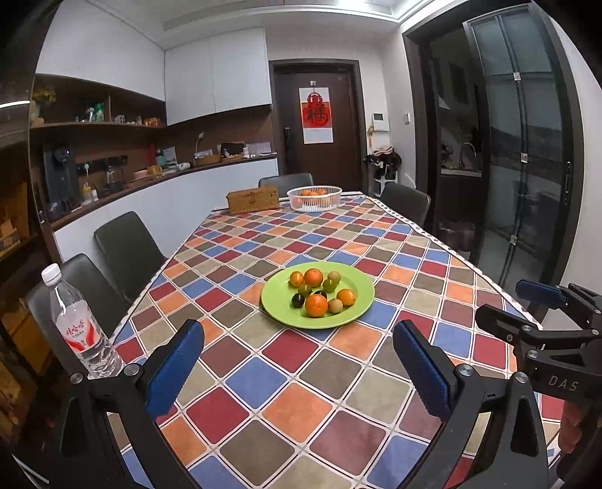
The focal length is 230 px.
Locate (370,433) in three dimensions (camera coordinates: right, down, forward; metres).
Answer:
(0.084, 0.206, 0.200)

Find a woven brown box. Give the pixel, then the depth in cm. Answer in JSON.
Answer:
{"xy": [253, 199], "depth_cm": 108.4}

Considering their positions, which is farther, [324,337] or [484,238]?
[484,238]

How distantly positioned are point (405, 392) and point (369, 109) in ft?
8.555

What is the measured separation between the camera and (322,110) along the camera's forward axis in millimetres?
2198

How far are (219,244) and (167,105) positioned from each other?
1.875 metres

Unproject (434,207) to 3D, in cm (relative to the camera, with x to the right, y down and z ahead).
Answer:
(128.3, -45.7, 189.1)

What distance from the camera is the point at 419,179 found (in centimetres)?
182.7

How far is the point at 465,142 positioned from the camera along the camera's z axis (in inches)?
83.40

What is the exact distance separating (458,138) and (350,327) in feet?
9.991

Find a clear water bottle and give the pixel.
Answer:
(81, 327)

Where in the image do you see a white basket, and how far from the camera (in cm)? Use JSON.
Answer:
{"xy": [314, 199], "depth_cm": 96.6}

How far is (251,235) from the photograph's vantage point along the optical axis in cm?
81.8

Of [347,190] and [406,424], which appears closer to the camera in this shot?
[406,424]

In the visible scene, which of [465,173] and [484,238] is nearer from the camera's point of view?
[484,238]

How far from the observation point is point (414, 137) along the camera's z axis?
1.703 m

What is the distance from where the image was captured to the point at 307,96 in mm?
2111

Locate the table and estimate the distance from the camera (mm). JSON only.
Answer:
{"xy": [286, 395], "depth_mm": 264}

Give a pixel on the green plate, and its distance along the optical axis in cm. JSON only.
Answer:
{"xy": [277, 301], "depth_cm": 43.6}

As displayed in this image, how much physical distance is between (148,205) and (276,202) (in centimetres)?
90.6

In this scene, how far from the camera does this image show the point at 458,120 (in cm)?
201.2

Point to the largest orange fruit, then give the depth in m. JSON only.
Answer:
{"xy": [316, 305], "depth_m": 0.381}

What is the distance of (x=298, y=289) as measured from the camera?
0.449m
